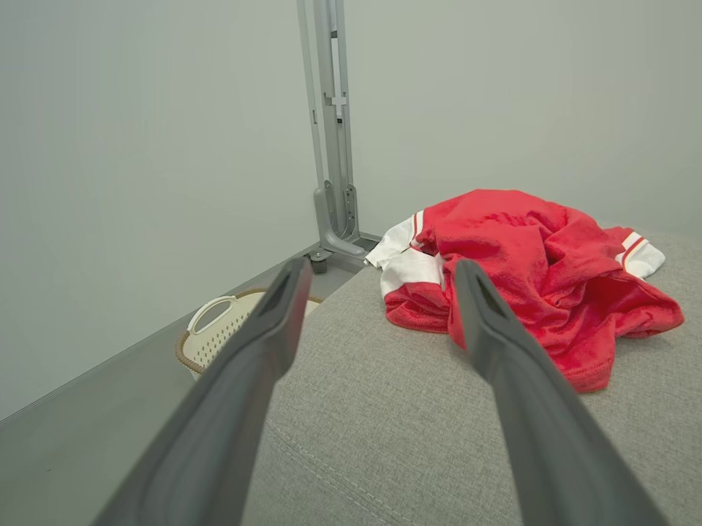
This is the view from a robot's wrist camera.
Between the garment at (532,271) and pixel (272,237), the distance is 804 mm.
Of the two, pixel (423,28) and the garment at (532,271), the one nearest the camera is the garment at (532,271).
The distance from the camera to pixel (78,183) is 637 mm.
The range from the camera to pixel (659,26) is 563 mm.
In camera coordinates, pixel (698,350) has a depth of 257 mm.
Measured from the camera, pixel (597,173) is 720 mm away.
